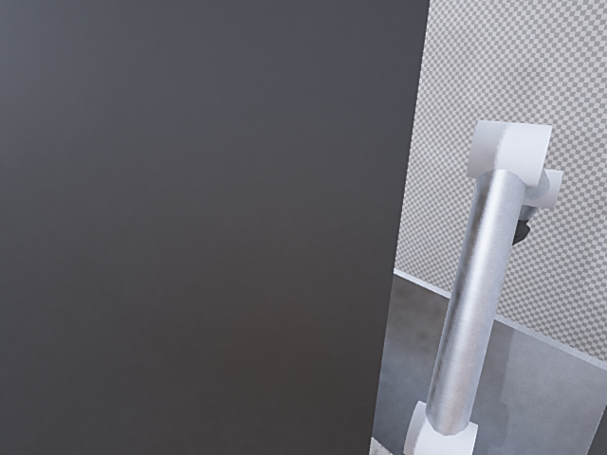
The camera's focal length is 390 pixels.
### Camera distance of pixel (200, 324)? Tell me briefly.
Approximately 26.9 centimetres.

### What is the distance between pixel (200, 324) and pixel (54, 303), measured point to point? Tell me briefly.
Just about 8.9 centimetres.

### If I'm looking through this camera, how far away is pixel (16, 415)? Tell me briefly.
It's roughly 25.5 centimetres from the lens.

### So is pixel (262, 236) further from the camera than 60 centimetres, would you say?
no

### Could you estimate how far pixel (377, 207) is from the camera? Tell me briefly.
I'd estimate 27.6 centimetres.

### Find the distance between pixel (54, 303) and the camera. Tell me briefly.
The depth is 23.6 centimetres.

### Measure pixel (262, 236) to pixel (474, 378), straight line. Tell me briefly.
My estimate is 37.2 centimetres.

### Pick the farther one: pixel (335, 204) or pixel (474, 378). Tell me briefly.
That would be pixel (474, 378).

